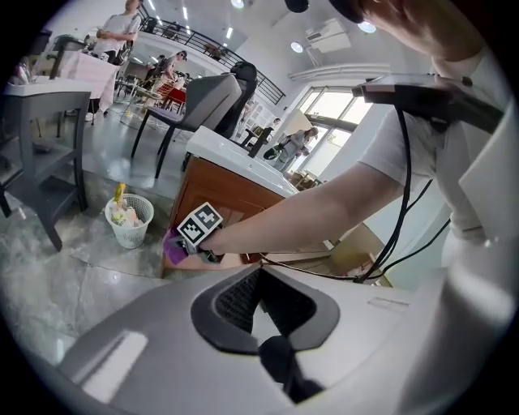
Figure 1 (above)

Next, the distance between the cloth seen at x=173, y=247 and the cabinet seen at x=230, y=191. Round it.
26 centimeters.
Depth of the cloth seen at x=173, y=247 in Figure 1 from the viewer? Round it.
33 centimeters.
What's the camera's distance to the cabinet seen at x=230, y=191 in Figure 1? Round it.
38 centimeters.
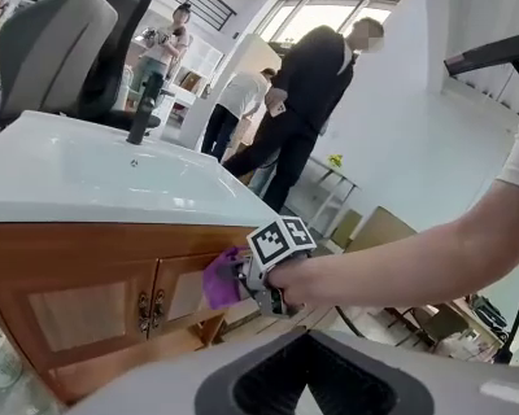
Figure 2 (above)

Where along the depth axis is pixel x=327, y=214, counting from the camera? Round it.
249 centimeters.
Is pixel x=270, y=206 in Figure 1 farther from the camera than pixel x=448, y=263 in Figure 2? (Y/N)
Y.
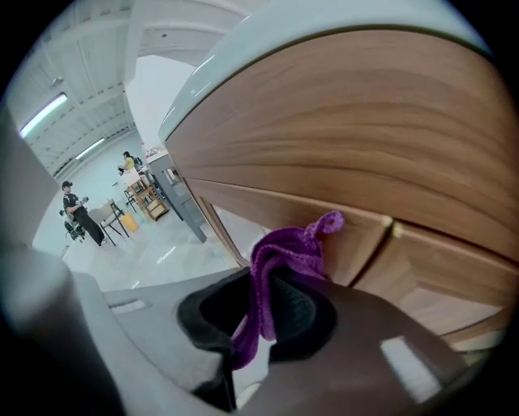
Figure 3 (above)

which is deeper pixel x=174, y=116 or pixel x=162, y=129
Pixel x=162, y=129.
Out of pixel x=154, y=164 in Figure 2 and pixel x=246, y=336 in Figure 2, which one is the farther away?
Pixel x=246, y=336 in Figure 2.
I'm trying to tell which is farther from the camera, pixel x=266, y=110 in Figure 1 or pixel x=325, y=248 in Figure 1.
Pixel x=266, y=110 in Figure 1.
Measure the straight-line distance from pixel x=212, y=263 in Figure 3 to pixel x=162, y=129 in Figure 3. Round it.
91 centimeters.
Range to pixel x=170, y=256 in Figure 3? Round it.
100 centimeters.
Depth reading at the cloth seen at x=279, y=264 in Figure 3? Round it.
10 centimeters.
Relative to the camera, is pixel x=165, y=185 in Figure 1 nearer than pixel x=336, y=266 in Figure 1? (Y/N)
Y.
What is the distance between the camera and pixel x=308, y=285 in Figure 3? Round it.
7 centimeters.
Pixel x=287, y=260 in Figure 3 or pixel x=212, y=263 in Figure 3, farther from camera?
Pixel x=212, y=263 in Figure 3.
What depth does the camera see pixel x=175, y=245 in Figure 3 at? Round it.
111 centimeters.
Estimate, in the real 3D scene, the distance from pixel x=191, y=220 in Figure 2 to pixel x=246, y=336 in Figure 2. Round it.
87 centimeters.
